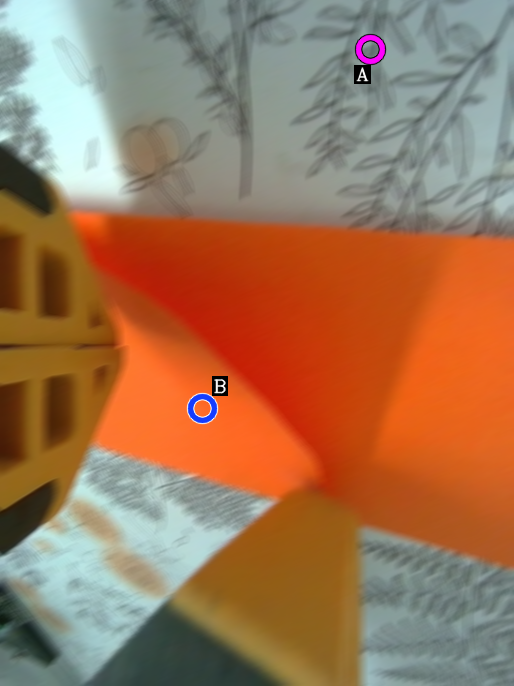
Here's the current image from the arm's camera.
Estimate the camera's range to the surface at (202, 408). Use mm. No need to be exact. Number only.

128

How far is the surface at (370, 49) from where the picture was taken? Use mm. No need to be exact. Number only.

69

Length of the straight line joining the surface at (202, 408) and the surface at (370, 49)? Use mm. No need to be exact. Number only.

97

